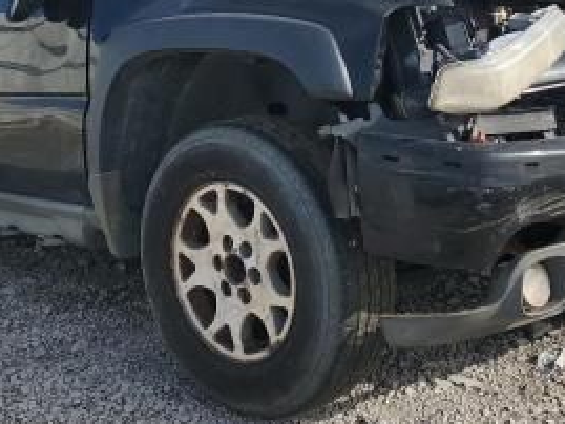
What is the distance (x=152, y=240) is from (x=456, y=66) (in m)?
1.20

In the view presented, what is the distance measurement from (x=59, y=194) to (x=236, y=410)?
1.12m

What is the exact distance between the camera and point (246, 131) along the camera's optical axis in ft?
11.1

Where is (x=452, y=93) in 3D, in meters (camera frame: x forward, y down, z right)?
(2.92, -0.30, 0.43)

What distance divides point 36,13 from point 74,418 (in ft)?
4.71

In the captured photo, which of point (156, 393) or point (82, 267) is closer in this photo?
point (156, 393)

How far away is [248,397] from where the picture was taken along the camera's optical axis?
349 cm

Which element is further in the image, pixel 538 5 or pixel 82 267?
pixel 82 267

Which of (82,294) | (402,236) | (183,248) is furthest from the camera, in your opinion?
(82,294)

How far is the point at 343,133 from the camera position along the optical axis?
3098mm

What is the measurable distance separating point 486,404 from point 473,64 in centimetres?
118

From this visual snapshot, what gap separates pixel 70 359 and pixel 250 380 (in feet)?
3.15

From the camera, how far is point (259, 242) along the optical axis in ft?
11.1

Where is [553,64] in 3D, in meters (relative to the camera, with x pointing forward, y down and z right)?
(3.12, -0.40, 0.73)

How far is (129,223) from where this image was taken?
153 inches

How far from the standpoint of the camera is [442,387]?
3732mm

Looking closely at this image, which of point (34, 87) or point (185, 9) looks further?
point (34, 87)

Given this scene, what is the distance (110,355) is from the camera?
4165mm

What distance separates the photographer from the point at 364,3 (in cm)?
309

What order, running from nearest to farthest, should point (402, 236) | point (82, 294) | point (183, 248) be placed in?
point (402, 236)
point (183, 248)
point (82, 294)

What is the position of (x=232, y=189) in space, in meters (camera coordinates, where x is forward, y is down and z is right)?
(3.40, -0.07, -0.15)

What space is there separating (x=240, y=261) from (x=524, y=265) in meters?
0.87

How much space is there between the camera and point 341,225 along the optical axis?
3.22 meters
